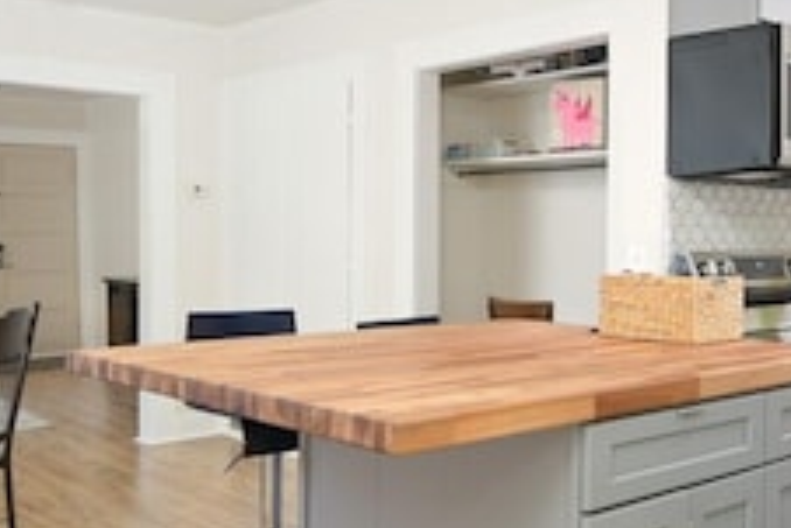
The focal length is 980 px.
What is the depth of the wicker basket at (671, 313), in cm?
268.2
